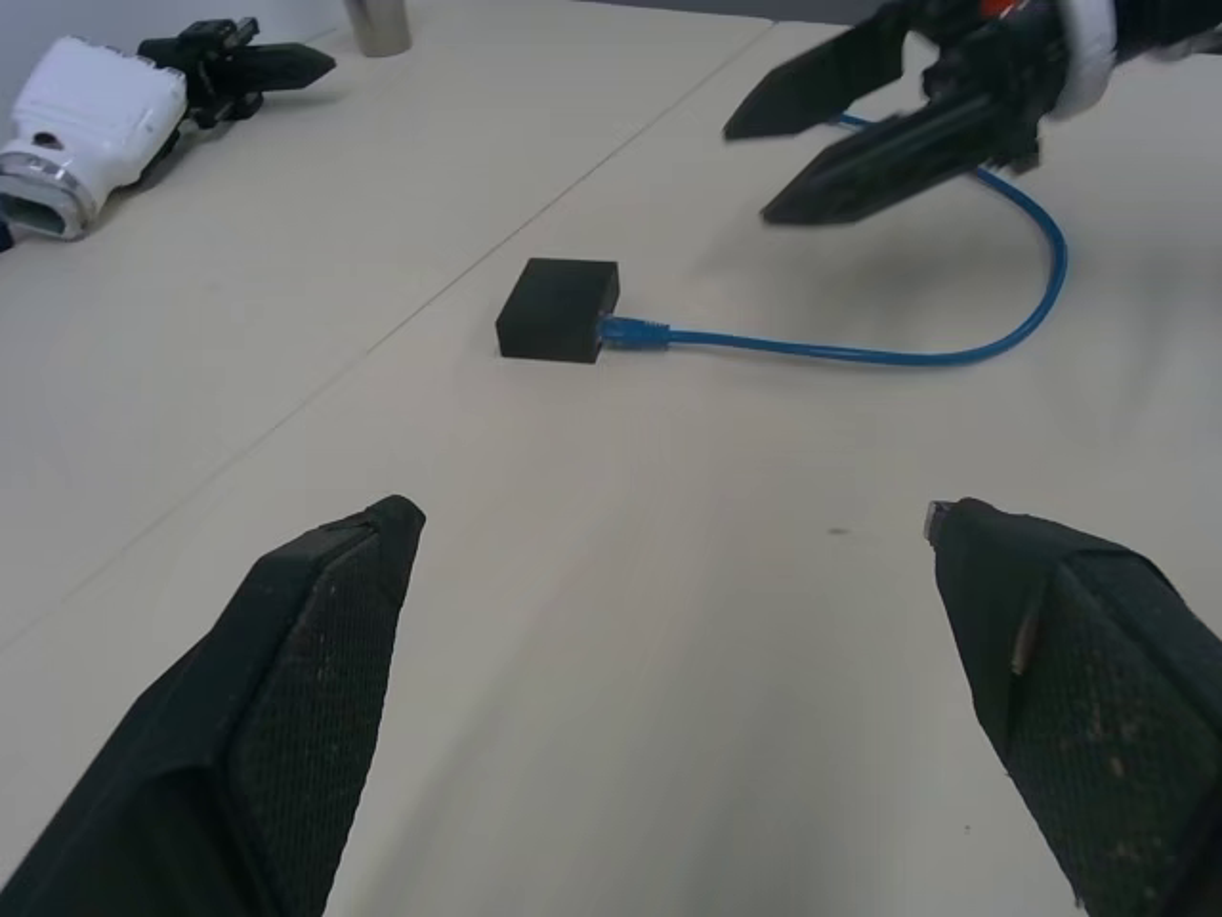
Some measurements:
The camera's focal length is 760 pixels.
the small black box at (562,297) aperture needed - 4.4 centimetres
